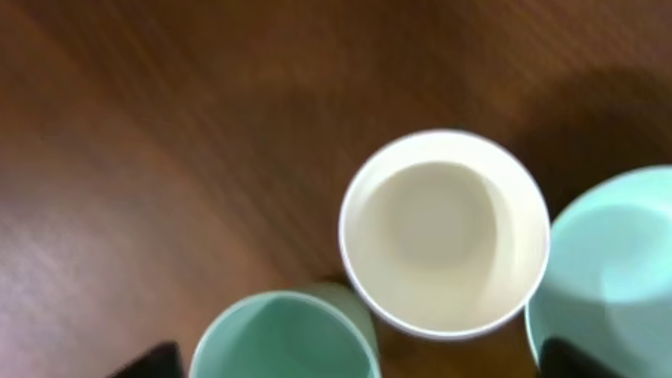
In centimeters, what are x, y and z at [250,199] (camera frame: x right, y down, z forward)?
(-4.8, 0.6, 28.0)

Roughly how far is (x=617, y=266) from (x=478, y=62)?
0.430ft

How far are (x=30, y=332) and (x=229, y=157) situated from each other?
0.534ft

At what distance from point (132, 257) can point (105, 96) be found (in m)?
0.10

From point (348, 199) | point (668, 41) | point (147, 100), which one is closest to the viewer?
point (348, 199)

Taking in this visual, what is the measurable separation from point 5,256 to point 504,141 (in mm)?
302

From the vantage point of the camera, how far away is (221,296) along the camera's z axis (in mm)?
282

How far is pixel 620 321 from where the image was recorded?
0.24m

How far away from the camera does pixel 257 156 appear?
280mm

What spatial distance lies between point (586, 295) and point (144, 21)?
0.29 meters

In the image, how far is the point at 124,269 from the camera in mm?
292

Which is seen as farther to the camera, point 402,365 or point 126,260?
point 126,260

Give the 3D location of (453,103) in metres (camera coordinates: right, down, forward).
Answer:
(0.064, -0.046, 0.261)

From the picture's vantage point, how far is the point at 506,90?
10.10 inches

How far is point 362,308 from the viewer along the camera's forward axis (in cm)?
25.5

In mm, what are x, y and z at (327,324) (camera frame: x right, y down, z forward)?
(-4, 75, 269)

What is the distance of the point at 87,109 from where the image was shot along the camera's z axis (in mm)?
297

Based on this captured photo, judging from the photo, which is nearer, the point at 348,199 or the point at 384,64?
the point at 348,199

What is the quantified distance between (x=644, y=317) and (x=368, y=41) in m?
0.21

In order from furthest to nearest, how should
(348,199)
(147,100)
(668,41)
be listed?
(147,100) → (668,41) → (348,199)

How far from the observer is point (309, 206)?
274mm

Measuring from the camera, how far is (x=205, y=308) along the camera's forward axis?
283mm
